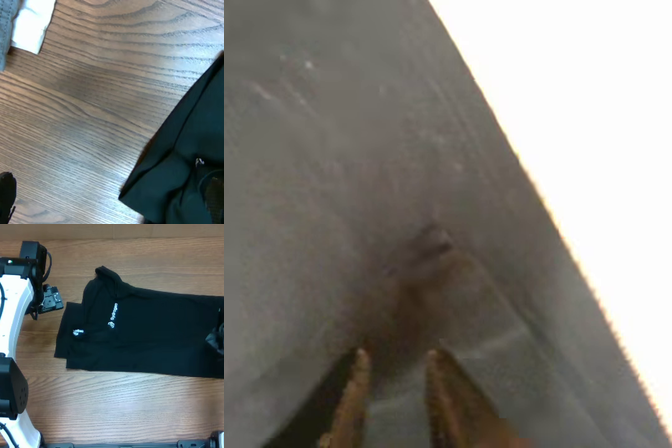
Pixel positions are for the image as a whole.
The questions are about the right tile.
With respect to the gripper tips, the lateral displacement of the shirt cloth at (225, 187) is 6.1 centimeters to the left.
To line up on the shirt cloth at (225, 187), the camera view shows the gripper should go up.
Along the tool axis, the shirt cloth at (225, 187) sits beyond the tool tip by 6.3 centimeters.
